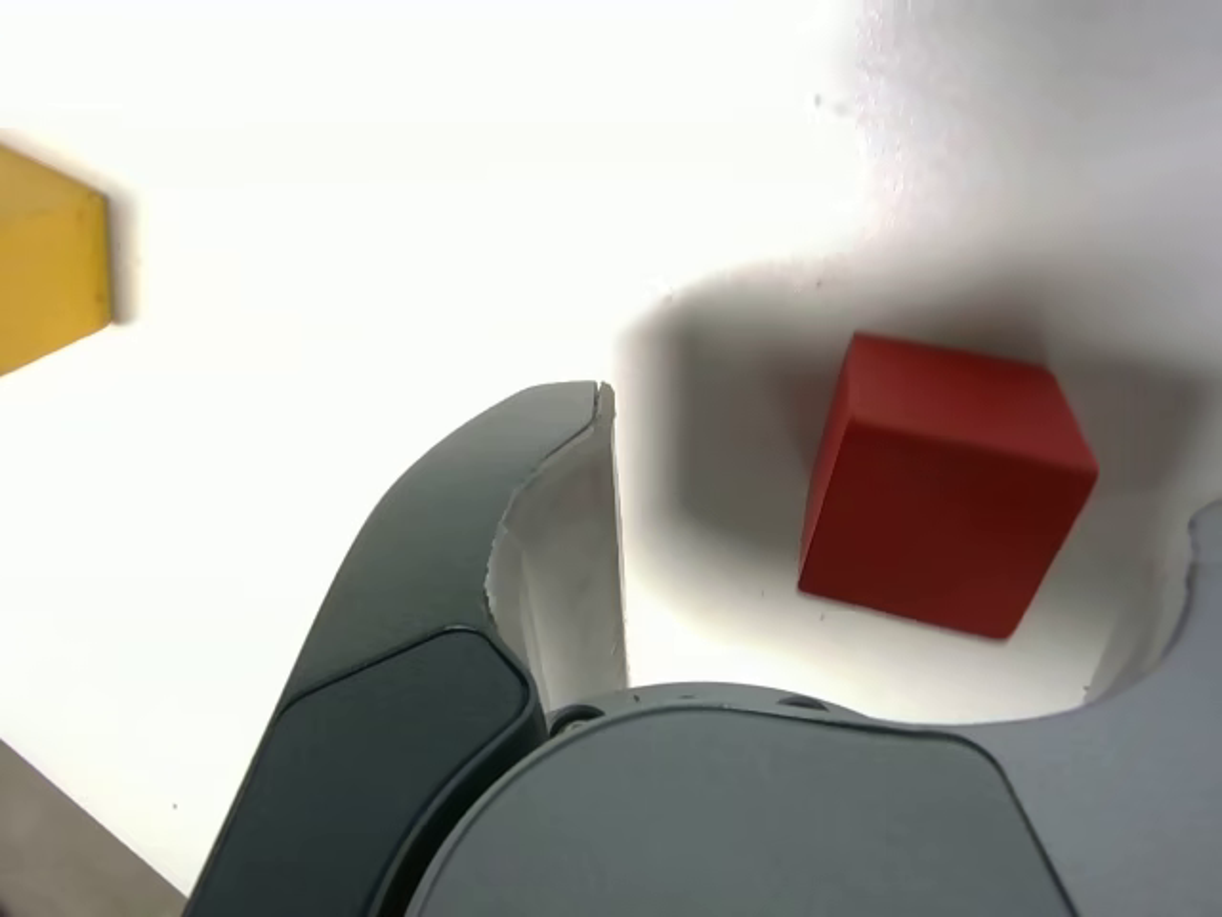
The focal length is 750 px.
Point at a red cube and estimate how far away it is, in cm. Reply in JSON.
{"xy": [946, 480], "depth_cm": 12.4}
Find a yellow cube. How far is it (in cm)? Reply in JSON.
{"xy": [50, 258], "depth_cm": 18.7}
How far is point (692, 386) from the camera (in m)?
0.17
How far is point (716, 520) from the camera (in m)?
0.19
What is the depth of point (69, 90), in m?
0.18
